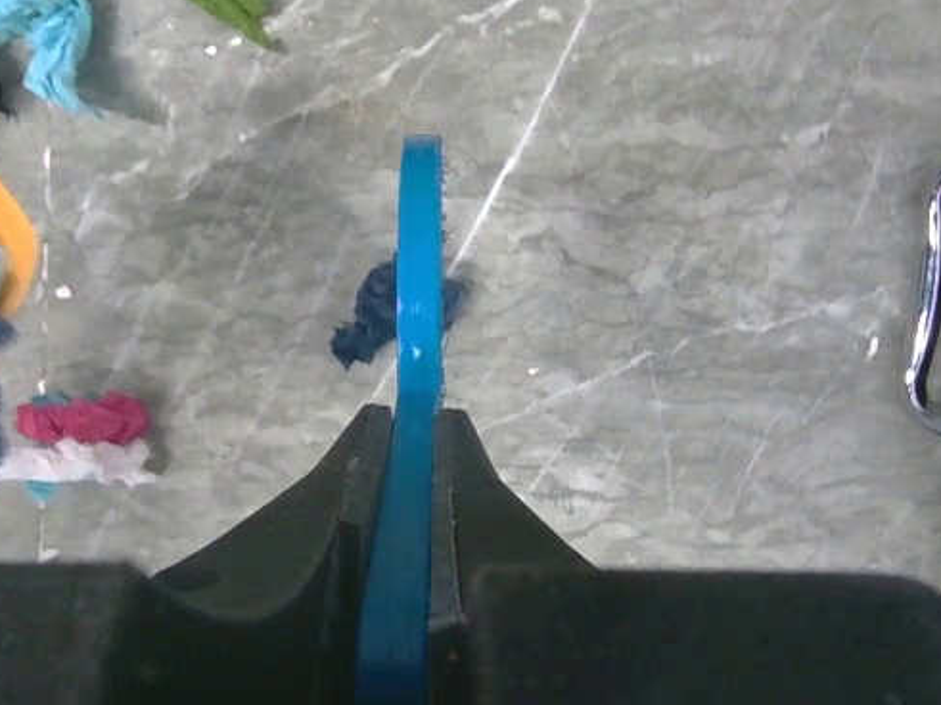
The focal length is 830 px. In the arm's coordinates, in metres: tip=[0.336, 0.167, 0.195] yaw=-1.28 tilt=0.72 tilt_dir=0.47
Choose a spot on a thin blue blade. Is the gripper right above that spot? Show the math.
Thin blue blade: pixel (393, 686)
Where the gripper would land: (508, 289)
Offset right in the picture ≈ 0.010 m (as if seen from straight overhead; perspective puts the point's pixel left of the landing spot)
Offset up in the picture ≈ -0.013 m
Picture right, in the arm's axes = (cos(yaw), sin(yaw)) = (cos(-1.28), sin(-1.28)) = (0.287, -0.958)
Picture up, in the arm's axes = (-sin(yaw), cos(yaw)) = (0.958, 0.287)
Move = offset right * picture right + offset up * picture up = 0.010 * (0.287, -0.958) + (-0.013) * (0.958, 0.287) = (-0.010, -0.013) m
New position = tip + move = (0.336, 0.167) + (-0.010, -0.013) = (0.326, 0.154) m
Distance to move = sqrt((-0.010)^2 + (-0.013)^2) = 0.016 m
Lined up (within 0.02 m)? 0.016 < 0.02, so yes
